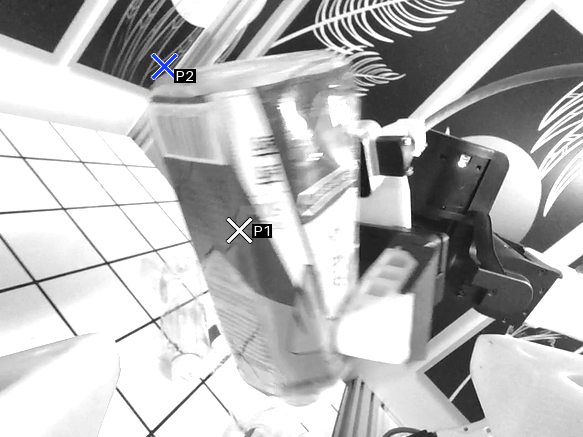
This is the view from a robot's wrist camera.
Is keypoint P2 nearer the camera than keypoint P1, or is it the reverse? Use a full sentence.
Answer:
Depth-wise, of keypoint P2 and keypoint P1, the nearer is keypoint P1.
